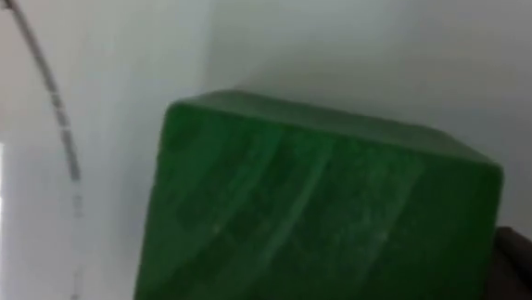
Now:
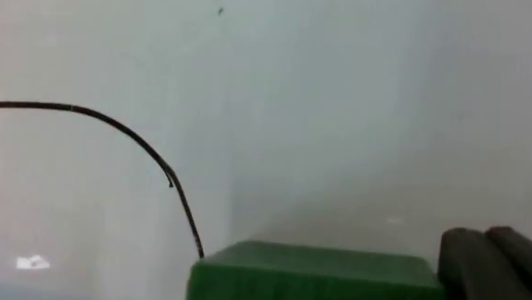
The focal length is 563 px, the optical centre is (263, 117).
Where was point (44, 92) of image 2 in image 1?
out of view
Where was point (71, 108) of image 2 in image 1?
out of view
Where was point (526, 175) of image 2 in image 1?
out of view
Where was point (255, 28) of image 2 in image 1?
out of view
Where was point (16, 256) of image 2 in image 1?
out of view
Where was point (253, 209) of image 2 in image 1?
[107, 31]
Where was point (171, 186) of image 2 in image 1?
[9, 8]
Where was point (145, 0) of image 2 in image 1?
out of view
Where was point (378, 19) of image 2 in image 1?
out of view
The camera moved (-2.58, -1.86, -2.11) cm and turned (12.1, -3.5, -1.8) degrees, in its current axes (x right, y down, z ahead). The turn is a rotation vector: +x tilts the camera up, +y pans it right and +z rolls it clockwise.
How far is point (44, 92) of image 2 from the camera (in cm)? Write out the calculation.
Match in image 1: out of view, so can't triangulate
Depth by eye ~ 17.8 cm
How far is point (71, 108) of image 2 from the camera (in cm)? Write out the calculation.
Match in image 1: out of view, so can't triangulate
Depth by eye ~ 17.4 cm
